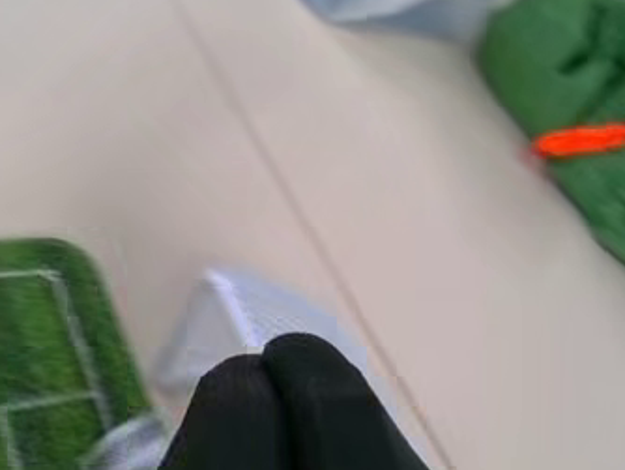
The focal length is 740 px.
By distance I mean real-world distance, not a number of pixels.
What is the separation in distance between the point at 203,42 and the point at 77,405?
257 millimetres

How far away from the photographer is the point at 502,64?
21.69 inches

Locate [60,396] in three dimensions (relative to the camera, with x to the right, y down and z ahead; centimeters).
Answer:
(-7.7, 4.9, 21.8)

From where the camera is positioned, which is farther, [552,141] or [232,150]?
[552,141]

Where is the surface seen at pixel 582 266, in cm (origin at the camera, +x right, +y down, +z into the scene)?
(16.1, 2.0, 46.2)

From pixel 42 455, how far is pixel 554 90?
44.5cm

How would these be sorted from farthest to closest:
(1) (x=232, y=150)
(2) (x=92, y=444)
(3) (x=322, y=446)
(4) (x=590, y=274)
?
(4) (x=590, y=274), (1) (x=232, y=150), (2) (x=92, y=444), (3) (x=322, y=446)

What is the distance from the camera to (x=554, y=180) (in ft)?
1.71

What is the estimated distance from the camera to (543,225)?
0.47 m

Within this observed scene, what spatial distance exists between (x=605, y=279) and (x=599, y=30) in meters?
0.21

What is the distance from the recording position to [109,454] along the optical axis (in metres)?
0.20

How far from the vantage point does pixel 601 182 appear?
510 millimetres

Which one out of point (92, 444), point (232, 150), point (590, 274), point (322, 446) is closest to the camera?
point (322, 446)

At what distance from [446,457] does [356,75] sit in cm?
26.6

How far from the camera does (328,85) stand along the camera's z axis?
0.45 meters

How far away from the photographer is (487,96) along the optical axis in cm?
55.7

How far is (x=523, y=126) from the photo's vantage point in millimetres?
549

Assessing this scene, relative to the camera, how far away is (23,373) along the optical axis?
0.22 metres

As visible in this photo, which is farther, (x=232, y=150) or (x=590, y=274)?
(x=590, y=274)

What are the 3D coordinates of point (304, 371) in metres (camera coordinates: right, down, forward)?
(-0.001, 0.015, 0.079)

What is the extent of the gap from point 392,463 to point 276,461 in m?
0.01

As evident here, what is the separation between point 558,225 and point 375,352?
21.8 centimetres
